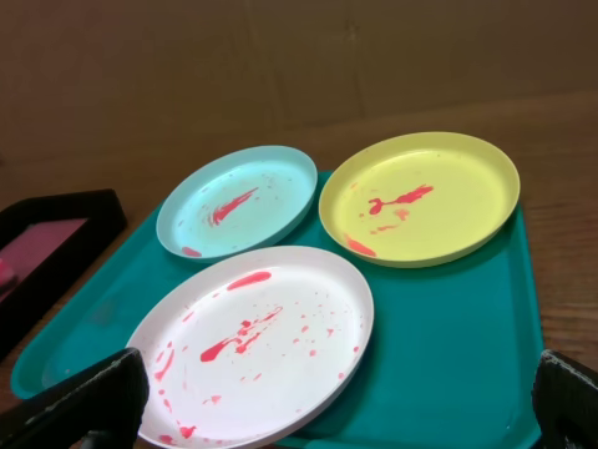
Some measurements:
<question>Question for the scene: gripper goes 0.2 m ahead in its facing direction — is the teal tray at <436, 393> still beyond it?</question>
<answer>No</answer>
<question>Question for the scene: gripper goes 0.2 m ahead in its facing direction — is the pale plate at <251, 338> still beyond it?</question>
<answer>No</answer>
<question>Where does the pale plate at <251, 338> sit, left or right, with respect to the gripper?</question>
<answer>Left</answer>
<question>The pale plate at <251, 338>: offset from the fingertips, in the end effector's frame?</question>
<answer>Left 2.6 in, then down 5.3 in, then forward 6.6 in</answer>
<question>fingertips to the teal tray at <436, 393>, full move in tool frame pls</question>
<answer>Right 2.4 in, then down 5.0 in, then forward 4.4 in</answer>
